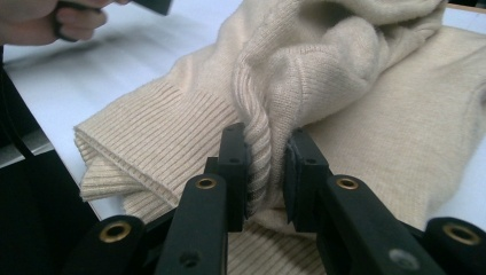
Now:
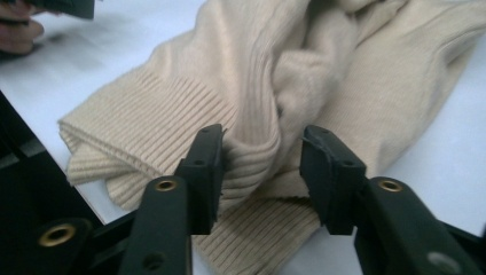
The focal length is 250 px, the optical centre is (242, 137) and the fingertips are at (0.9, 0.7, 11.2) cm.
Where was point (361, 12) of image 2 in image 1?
[389, 35]
